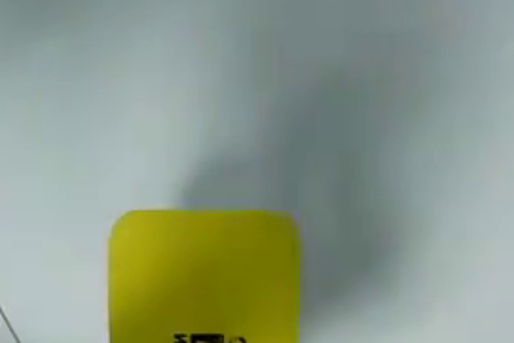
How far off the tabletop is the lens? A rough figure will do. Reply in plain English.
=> It's 17 centimetres up.
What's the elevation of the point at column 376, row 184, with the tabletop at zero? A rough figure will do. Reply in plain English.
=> Its height is 0 centimetres.
